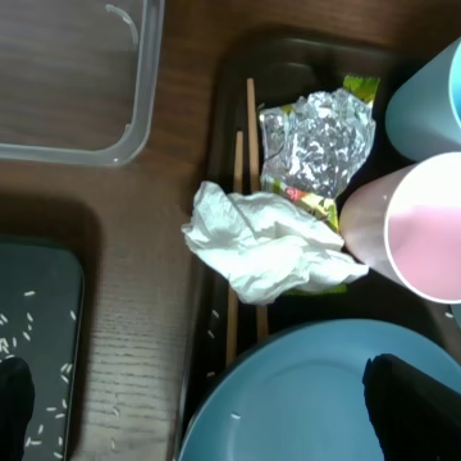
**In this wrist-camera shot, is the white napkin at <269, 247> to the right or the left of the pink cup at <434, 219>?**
left

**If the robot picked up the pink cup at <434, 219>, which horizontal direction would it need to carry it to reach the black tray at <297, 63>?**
left

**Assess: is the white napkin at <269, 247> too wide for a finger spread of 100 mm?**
No.

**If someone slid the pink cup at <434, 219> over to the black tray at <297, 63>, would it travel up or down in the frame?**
up

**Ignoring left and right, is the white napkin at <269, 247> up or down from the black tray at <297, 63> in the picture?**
down

